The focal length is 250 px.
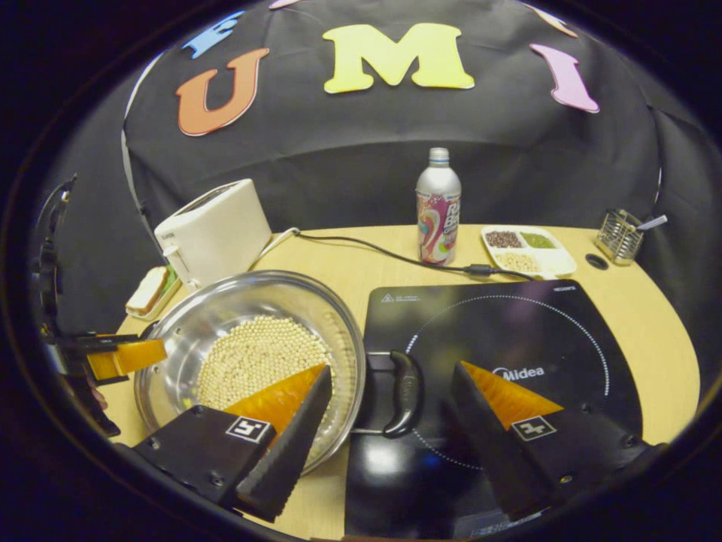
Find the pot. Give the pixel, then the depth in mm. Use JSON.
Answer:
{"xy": [236, 301], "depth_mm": 278}

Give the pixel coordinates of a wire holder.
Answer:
(618, 235)

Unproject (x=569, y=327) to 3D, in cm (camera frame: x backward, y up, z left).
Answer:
(-17.7, -6.7, -21.8)

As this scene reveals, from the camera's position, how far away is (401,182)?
54.1 cm

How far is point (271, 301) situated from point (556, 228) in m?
0.60

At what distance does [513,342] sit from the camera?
0.613ft

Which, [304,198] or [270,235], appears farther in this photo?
[304,198]

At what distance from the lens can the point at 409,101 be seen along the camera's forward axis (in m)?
0.41

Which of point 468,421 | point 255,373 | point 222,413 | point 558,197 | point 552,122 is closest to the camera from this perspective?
point 222,413

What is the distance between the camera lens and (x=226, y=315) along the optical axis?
27.6cm

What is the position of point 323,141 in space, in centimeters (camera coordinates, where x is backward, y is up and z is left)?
(-48.4, 34.2, 9.6)

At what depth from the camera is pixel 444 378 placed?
0.17 metres

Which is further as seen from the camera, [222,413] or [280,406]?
[280,406]

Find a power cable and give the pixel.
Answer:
(479,270)

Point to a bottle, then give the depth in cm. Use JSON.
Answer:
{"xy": [438, 207], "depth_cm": 31.0}

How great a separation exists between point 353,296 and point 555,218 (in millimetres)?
639

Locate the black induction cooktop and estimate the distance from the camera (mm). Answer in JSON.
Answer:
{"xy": [507, 330], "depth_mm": 199}

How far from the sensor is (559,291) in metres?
0.22

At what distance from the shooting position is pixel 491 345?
19.1cm

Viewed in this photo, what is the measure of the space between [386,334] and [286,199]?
506 mm

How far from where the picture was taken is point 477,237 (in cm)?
42.0

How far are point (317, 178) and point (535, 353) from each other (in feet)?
1.89
